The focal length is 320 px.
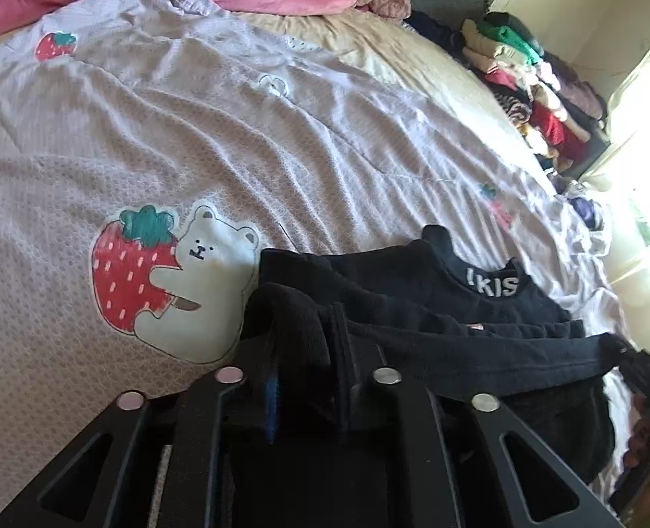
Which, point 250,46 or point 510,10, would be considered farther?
point 510,10

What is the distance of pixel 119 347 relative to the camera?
0.12m

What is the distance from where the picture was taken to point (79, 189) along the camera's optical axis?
14.2 centimetres

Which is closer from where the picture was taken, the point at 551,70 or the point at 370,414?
the point at 370,414

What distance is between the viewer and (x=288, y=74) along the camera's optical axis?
0.947 feet

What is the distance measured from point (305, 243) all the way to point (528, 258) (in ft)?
1.02

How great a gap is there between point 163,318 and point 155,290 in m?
0.01

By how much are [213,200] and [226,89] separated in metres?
0.13

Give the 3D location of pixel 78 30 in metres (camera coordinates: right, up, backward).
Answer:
(-0.303, 0.282, -0.225)

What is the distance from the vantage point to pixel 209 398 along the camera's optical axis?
0.07 m

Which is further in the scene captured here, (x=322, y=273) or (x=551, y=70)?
(x=551, y=70)

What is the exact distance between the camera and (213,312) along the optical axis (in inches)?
5.87

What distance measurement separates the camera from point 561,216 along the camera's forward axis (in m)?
0.53

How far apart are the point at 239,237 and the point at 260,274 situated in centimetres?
3.0

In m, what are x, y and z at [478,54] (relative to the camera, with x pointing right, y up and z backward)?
(0.826, 1.062, -1.272)

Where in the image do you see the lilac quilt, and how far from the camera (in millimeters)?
(150, 125), 189 millimeters

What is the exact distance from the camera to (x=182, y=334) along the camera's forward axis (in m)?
0.14

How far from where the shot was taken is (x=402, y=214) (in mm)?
265
